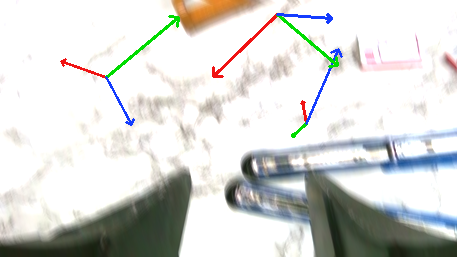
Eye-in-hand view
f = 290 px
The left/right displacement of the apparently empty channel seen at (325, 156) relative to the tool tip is 66 mm to the right.
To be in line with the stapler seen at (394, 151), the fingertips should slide 130 mm to the right.
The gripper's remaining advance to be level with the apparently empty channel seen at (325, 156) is 82 mm.
